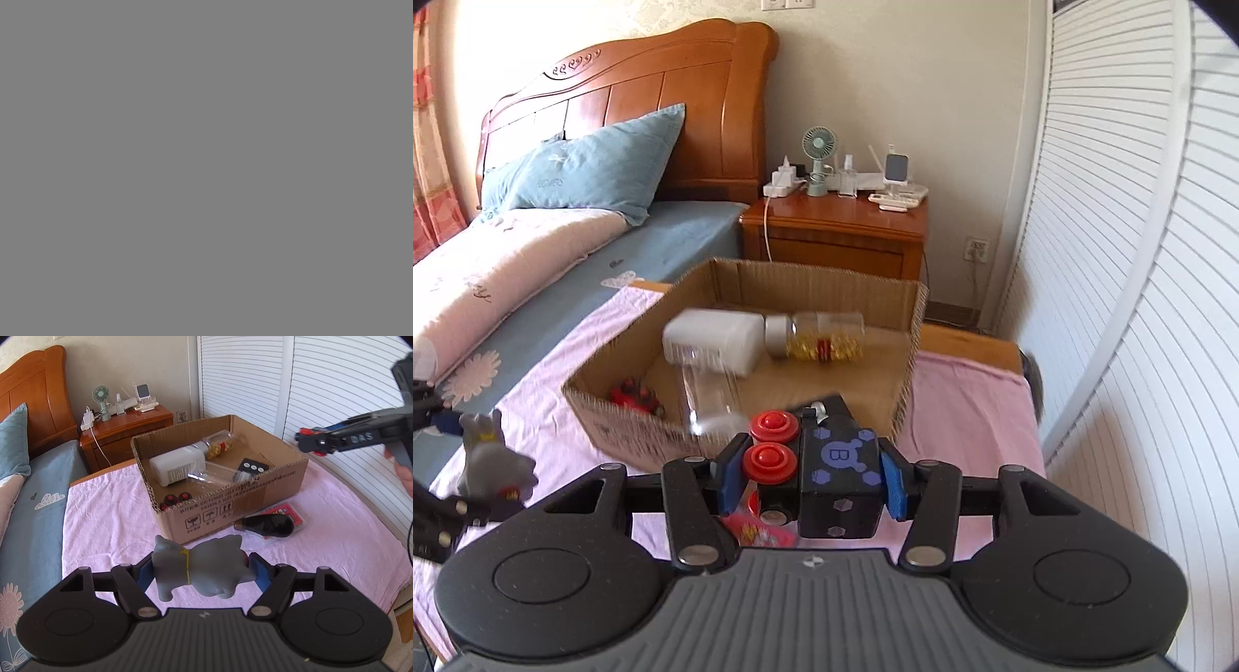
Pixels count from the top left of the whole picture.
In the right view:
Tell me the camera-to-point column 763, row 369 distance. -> about 368mm
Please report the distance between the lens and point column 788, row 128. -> about 1116mm
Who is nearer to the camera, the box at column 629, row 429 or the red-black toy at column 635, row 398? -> the box
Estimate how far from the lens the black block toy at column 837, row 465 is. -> about 118mm
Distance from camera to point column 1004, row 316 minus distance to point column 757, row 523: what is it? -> about 976mm
